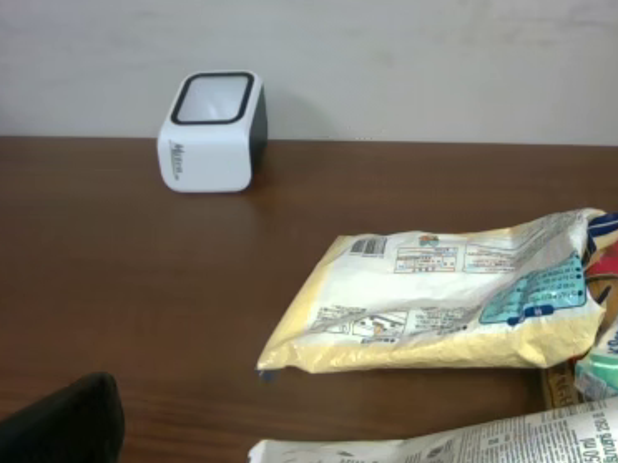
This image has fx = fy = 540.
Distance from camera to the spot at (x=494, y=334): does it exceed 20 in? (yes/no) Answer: No
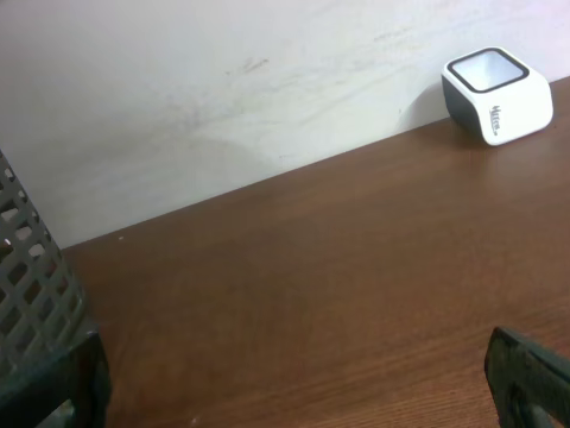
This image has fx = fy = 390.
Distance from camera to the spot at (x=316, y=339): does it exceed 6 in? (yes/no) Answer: Yes
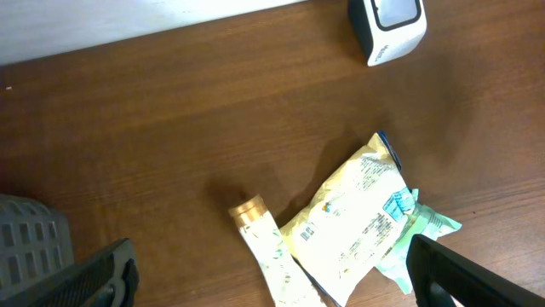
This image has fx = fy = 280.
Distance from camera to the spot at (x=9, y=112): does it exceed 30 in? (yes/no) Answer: No
